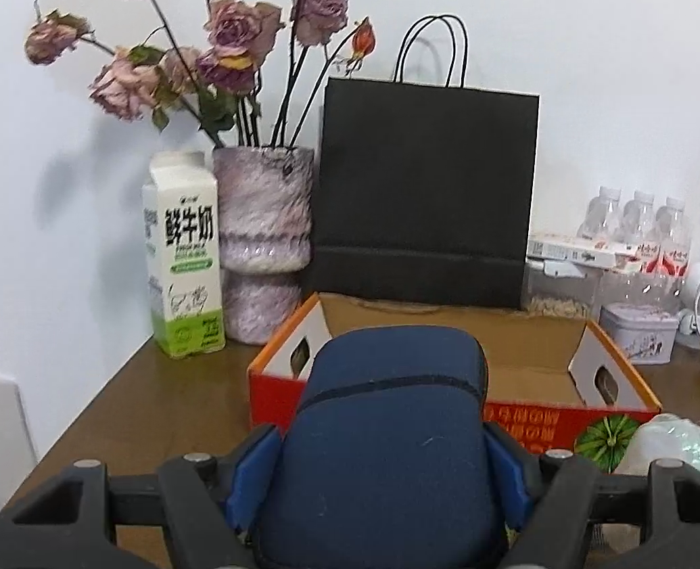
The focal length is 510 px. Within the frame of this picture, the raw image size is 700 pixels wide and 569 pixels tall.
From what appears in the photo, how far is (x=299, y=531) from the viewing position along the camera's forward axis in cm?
10.4

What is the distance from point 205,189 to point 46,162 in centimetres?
35.8

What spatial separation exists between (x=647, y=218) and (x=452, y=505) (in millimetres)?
738

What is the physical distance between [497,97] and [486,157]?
0.07 m

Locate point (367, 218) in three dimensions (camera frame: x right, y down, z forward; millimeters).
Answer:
(20, -78, 591)

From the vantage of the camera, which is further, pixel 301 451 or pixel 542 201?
pixel 542 201

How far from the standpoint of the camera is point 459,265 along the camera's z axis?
0.60 m

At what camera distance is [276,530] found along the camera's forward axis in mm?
106

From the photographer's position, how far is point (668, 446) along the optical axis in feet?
0.59

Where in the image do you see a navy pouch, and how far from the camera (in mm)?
[383, 453], 116 mm

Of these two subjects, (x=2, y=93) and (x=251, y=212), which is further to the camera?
(x=2, y=93)

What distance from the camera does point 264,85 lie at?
661 mm

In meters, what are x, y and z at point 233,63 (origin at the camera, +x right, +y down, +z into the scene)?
(-0.115, -0.216, 0.453)

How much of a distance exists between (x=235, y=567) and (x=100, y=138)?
0.76m

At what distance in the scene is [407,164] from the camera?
0.57m

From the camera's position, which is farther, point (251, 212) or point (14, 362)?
point (14, 362)

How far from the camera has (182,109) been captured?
52.8 centimetres

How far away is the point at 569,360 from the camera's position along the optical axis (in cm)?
56.1
